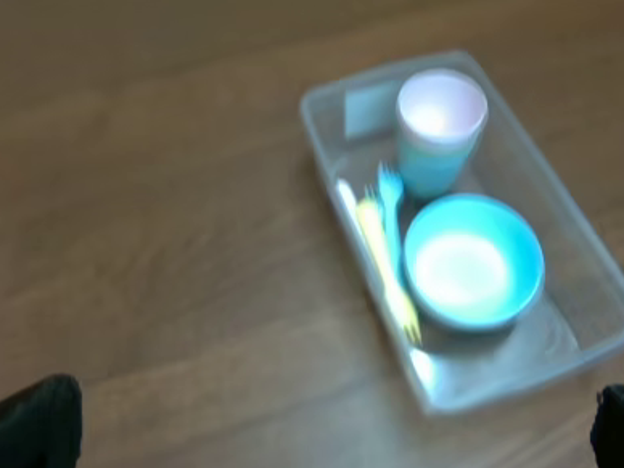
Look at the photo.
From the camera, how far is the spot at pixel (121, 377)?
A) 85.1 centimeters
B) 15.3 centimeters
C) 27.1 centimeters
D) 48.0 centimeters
D
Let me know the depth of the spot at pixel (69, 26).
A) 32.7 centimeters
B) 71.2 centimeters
B
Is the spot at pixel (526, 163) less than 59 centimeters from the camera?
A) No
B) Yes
B
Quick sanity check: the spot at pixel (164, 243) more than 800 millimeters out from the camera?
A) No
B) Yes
A
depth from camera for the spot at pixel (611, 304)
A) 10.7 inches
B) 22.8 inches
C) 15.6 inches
C
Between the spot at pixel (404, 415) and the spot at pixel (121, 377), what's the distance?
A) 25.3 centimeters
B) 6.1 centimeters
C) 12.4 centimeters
A
